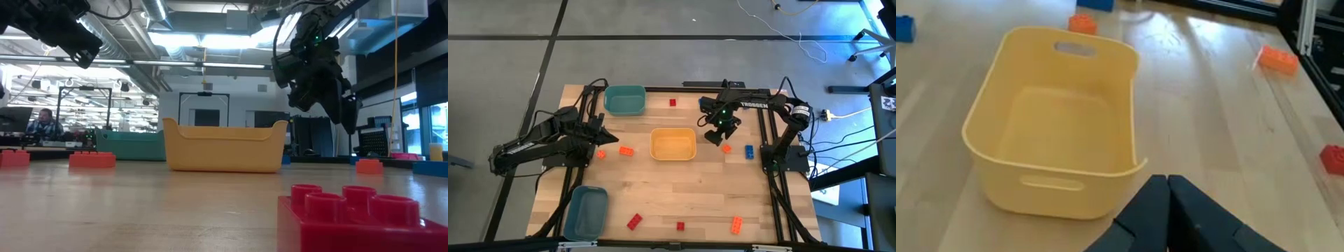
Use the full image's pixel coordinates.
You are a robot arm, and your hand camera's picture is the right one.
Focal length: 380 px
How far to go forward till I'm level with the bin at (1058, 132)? Still 292 mm.
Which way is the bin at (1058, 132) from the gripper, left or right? The answer is left.
